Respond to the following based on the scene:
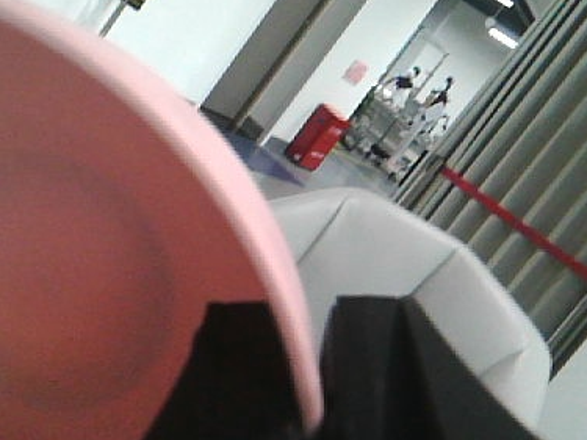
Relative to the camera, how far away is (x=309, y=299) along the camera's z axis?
101.8 centimetres

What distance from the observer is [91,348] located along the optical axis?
154 millimetres

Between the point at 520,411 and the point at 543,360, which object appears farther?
the point at 543,360

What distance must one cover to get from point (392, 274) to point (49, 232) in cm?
89.6

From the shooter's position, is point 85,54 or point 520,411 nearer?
point 85,54

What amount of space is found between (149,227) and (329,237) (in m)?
0.885

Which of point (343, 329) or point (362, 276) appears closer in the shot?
point (343, 329)

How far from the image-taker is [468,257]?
104.8 centimetres

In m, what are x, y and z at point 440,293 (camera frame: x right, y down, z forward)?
(0.190, 0.094, 1.012)

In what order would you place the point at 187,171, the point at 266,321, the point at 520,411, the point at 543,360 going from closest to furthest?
1. the point at 266,321
2. the point at 187,171
3. the point at 520,411
4. the point at 543,360

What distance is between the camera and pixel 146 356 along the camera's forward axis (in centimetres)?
15.1

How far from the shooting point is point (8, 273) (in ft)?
0.511

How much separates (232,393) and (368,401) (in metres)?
0.016

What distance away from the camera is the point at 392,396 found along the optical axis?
9.2cm

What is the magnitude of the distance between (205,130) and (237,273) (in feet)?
0.107

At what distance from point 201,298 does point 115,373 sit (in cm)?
2.6

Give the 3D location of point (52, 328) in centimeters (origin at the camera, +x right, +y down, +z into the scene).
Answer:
(-4.8, 2.1, 15.5)

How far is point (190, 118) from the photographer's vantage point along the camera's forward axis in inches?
4.26

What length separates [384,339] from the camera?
10.1cm

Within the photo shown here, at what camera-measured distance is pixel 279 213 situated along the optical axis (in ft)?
3.304

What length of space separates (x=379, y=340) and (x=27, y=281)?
84 millimetres

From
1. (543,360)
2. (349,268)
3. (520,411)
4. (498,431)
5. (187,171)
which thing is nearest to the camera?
(498,431)

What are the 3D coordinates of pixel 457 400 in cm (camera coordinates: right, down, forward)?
(1.8, 2.0, 8.8)
